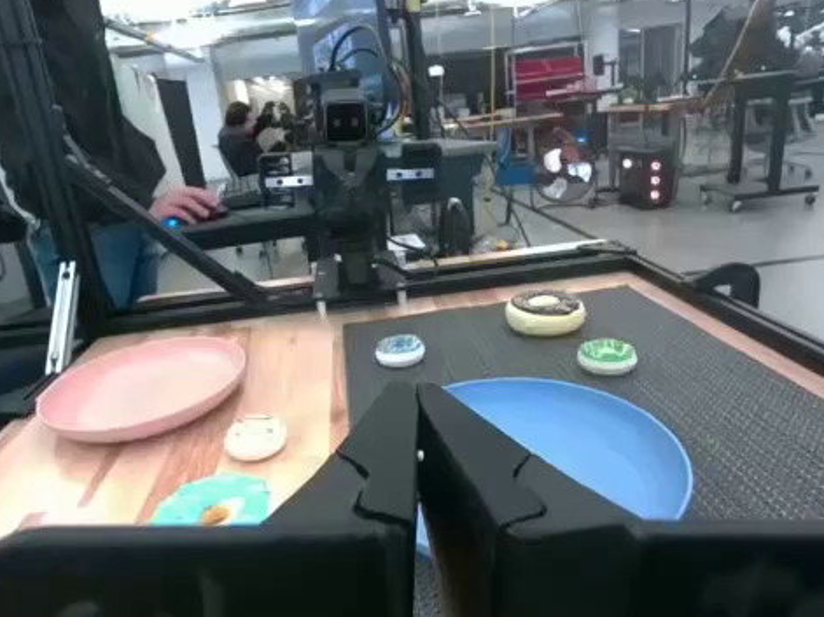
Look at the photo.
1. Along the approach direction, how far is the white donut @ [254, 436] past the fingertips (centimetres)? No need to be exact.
29cm
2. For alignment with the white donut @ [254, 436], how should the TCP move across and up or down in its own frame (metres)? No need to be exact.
left: 0.09m / down: 0.20m
